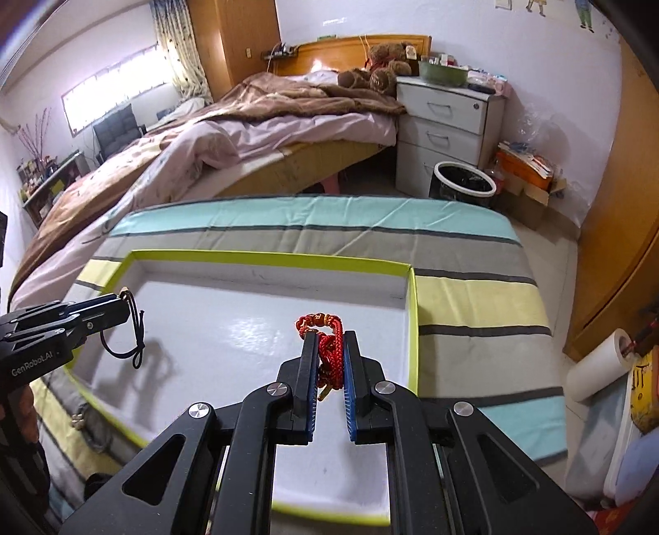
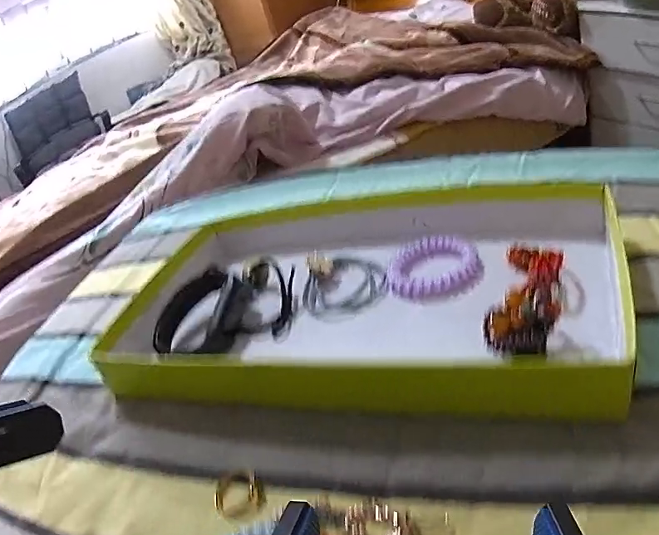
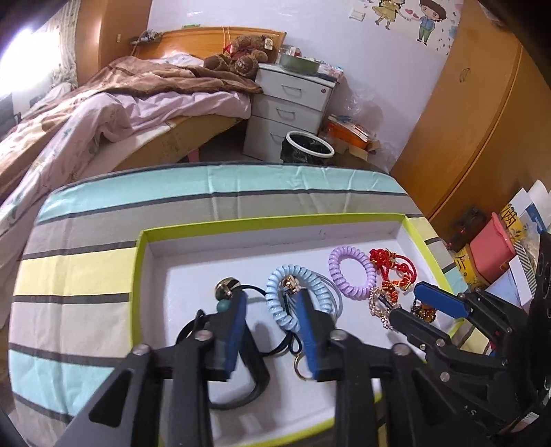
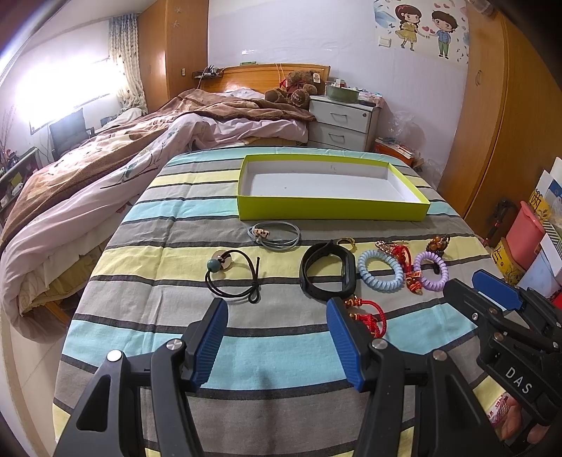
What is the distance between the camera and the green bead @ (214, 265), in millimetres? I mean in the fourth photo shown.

198 millimeters

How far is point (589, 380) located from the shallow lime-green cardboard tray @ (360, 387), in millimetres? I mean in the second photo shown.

90 millimeters

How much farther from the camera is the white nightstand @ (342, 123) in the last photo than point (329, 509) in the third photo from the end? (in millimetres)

930 millimeters

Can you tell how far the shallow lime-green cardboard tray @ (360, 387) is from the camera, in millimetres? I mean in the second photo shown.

202 millimeters

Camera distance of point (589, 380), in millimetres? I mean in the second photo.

159 millimeters

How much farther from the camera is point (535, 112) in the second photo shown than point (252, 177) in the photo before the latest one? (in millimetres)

795 millimeters

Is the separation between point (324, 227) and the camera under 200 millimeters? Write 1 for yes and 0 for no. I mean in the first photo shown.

0

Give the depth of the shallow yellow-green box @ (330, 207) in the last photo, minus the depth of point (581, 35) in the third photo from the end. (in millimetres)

-786 millimeters

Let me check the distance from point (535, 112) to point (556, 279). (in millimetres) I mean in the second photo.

951 millimeters

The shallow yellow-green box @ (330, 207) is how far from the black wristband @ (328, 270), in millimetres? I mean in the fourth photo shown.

85 millimeters

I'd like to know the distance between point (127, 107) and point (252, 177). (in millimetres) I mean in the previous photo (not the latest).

558 millimeters

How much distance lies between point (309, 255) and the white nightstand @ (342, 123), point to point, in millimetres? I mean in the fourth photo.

1218 millimeters

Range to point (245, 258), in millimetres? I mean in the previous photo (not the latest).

176 millimeters

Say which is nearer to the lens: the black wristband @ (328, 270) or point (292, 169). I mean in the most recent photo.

the black wristband @ (328, 270)

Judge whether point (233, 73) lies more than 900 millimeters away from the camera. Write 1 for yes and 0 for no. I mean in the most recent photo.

1

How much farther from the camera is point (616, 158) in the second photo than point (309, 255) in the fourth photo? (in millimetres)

141 millimeters

